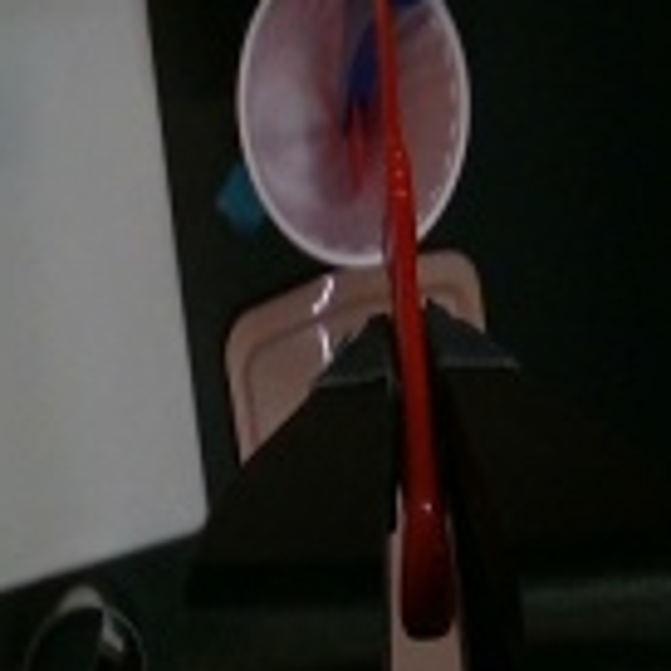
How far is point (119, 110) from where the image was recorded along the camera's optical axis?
0.39 meters

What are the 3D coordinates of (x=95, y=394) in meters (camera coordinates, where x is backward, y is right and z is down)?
(-0.403, -0.123, 0.022)

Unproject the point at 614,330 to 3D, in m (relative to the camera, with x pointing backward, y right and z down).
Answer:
(-0.487, 0.180, -0.002)

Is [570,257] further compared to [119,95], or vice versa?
[570,257]

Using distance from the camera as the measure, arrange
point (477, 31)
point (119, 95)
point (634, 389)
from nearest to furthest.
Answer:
point (119, 95), point (477, 31), point (634, 389)

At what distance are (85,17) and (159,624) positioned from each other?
0.791 feet

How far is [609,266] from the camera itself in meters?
0.48

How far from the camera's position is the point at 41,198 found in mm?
385

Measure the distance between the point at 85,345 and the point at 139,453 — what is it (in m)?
0.05

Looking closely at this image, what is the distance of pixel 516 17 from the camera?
0.45 meters

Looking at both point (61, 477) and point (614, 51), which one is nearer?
point (61, 477)

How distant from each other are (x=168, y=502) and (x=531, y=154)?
0.26 meters

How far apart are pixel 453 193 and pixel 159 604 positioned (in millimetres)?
237

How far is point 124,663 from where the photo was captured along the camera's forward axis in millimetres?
395

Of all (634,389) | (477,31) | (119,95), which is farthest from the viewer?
(634,389)

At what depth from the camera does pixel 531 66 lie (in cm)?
45.1

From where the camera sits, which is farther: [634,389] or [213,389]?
[634,389]

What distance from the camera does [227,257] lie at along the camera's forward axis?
41.4 centimetres

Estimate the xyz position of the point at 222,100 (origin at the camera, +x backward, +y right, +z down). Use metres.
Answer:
(-0.404, -0.059, -0.093)

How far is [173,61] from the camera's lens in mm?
395

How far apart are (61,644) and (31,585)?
0.097 feet

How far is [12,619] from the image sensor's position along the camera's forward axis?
403 millimetres

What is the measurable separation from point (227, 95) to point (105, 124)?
63 mm
